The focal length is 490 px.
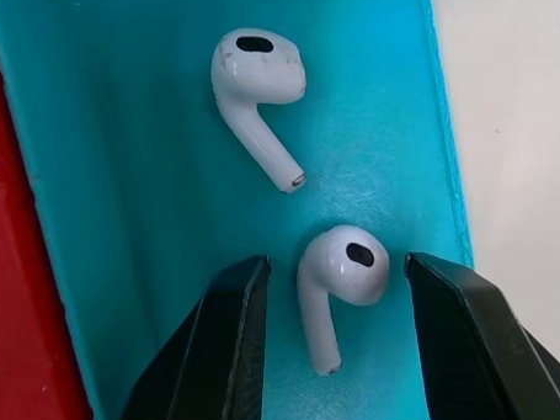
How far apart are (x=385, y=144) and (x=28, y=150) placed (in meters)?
0.069

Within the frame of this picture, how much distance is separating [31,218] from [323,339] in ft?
0.192

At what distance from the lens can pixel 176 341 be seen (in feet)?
0.225

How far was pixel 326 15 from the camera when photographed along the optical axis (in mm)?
103

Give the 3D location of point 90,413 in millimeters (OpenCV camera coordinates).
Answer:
(-30, 32, 78)

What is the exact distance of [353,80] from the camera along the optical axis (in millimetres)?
105

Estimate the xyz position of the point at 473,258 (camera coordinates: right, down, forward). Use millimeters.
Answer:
(48, 12, 117)

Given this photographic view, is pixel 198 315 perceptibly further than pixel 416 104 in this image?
No

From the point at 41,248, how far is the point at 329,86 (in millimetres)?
64

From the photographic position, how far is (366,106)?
106mm

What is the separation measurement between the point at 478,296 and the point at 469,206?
5.1 centimetres

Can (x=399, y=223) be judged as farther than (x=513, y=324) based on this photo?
Yes

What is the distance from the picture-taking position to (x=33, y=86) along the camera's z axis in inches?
3.12

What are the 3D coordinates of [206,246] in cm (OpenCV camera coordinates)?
(-1.6, 0.8, 10.6)

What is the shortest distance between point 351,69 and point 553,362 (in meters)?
0.070

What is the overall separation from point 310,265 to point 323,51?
46 mm

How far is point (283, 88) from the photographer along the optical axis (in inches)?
3.74

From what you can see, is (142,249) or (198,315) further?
(142,249)

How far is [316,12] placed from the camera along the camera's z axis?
10.3 centimetres

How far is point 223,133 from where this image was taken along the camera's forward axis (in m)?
0.105

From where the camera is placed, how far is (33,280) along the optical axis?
0.076 metres
